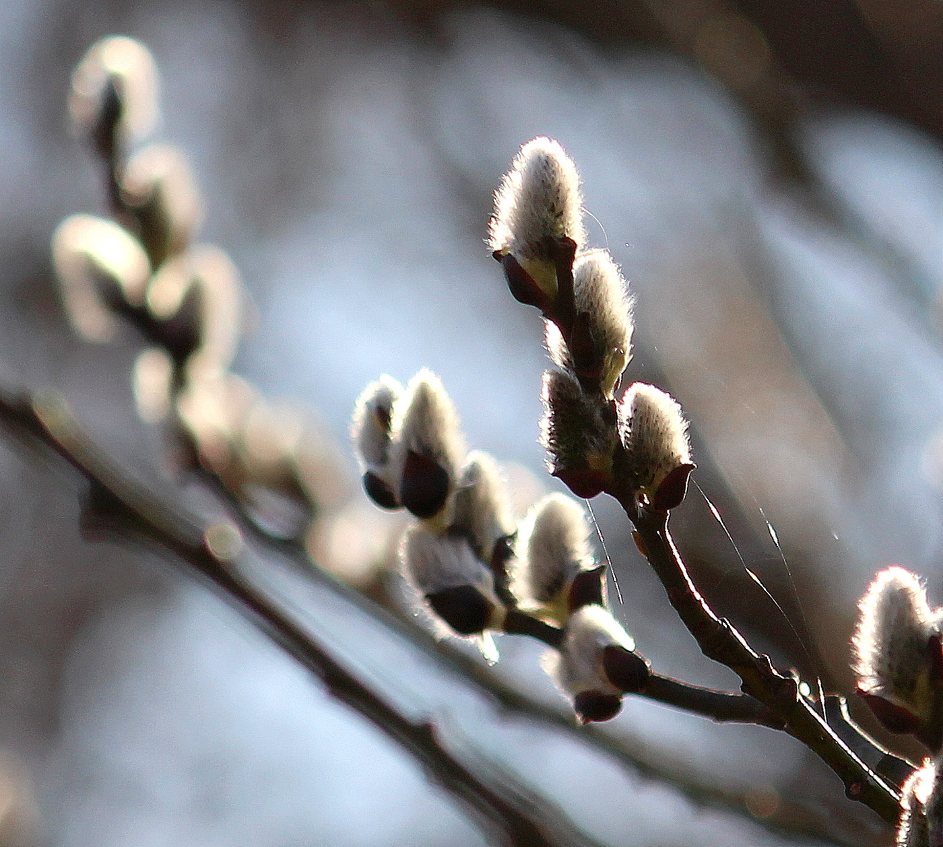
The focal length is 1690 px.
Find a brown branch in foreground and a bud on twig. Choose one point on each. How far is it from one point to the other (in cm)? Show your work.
Brown branch in foreground: pixel (756, 667), depth ≈ 17.6 cm
Bud on twig: pixel (537, 221), depth ≈ 17.6 cm
Gap in the image plane ≈ 5.2 cm
Depth gap = 17.6 - 17.6 = 0.0 cm
Distance = sqrt(gap in the image plane^2 + depth gap^2) = sqrt(5.2^2 + 0.0^2) = 5.2 cm
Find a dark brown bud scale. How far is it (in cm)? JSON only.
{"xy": [462, 608], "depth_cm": 19.7}
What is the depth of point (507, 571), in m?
0.20
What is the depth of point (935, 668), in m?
0.17
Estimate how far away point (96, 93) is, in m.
0.29
